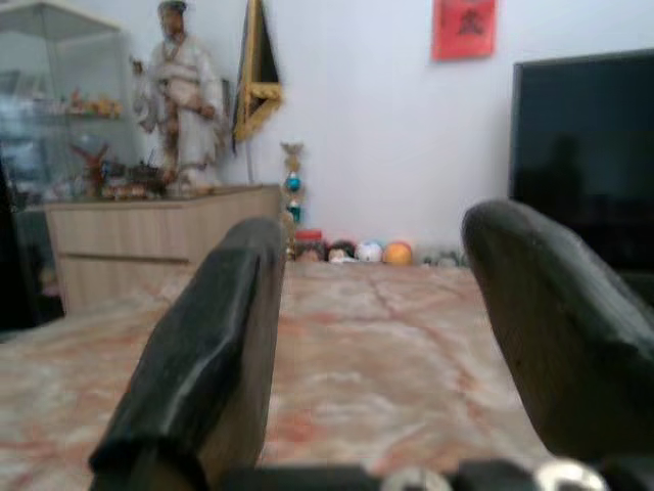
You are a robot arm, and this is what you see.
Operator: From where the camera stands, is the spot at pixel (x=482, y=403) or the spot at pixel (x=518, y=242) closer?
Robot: spot at pixel (x=518, y=242)
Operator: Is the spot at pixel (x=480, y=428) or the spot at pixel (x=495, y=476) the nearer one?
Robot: spot at pixel (x=495, y=476)
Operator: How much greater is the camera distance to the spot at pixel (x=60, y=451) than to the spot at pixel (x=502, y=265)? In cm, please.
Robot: 27.9
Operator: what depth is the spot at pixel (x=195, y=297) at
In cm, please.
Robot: 6.4
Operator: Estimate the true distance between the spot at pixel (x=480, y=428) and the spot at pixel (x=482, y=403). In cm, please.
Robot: 4.3
